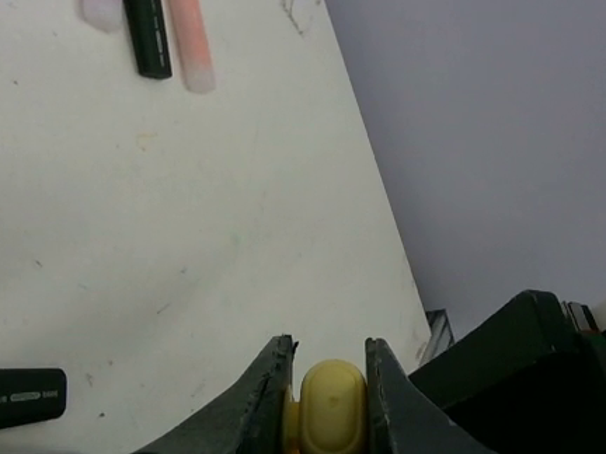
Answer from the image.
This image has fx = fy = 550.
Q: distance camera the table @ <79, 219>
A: Somewhere near 31.2 centimeters.
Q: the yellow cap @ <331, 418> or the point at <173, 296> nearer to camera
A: The yellow cap @ <331, 418> is in front.
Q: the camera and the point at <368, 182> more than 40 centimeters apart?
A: Yes
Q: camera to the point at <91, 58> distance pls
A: 34.0 centimeters, roughly.
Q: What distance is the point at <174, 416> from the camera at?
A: 33.9 centimeters.
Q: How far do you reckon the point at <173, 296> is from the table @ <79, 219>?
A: Just about 7.7 centimeters.
